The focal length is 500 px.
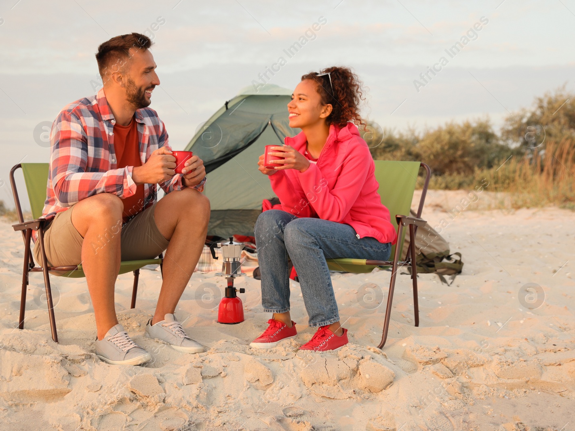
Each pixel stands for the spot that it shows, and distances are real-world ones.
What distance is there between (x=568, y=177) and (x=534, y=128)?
375cm

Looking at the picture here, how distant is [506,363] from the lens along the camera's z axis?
2139 millimetres

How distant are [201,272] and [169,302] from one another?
1.70 m

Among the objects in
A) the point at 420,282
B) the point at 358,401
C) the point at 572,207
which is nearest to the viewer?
the point at 358,401

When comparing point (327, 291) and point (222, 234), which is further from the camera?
point (222, 234)

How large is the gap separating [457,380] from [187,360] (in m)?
1.14

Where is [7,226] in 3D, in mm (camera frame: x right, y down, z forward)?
(-3605, 136, 6396)

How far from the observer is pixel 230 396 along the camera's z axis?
1862 mm

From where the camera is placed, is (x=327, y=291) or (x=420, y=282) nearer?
(x=327, y=291)

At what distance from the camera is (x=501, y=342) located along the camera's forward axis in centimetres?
244

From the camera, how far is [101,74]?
97.3 inches

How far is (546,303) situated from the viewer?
10.3 feet

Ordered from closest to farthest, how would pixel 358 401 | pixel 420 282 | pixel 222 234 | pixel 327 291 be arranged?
pixel 358 401 → pixel 327 291 → pixel 420 282 → pixel 222 234

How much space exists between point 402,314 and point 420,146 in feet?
27.9

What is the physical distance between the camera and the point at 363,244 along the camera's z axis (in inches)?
96.9

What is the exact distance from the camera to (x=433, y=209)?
785 centimetres

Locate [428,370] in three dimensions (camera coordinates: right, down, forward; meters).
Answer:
(0.60, 0.66, 2.10)

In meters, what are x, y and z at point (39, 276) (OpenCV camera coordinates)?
(-1.97, 0.48, 3.94)

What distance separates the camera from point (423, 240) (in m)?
4.27

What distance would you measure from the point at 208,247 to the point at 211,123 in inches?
52.1

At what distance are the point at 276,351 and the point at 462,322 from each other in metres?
1.23

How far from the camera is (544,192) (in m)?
7.42
